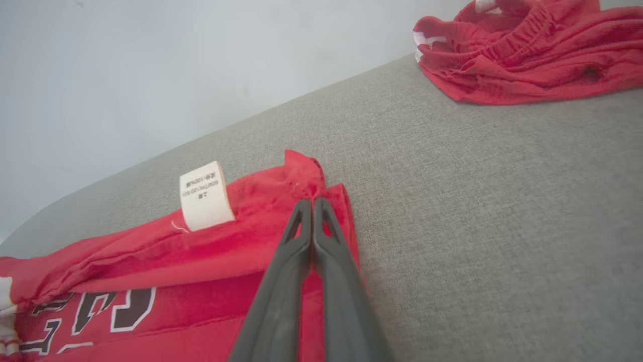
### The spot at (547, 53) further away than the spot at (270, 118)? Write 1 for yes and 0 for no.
0

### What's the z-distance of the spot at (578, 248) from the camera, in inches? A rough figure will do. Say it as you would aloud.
Four inches.

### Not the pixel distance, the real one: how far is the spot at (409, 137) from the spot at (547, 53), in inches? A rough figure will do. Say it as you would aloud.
Four inches.

